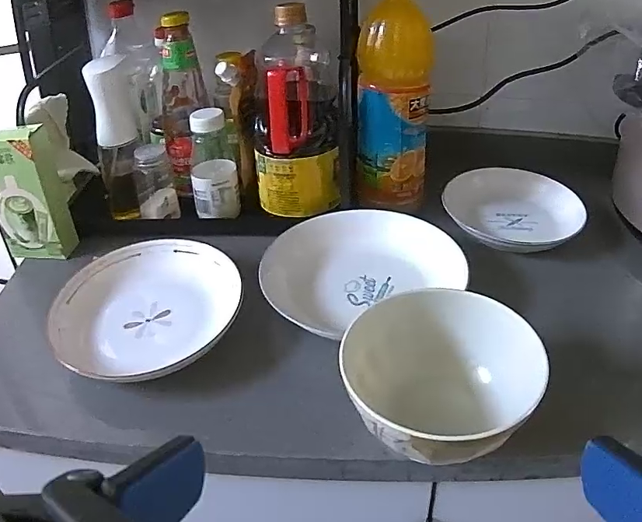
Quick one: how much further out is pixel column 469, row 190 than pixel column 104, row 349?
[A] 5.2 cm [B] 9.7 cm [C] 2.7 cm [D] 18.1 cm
[D]
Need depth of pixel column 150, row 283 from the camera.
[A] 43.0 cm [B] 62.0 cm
[B]
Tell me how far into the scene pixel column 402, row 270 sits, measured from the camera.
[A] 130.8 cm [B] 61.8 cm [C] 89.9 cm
[B]
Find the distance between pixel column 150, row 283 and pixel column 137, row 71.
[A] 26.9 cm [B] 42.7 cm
[A]
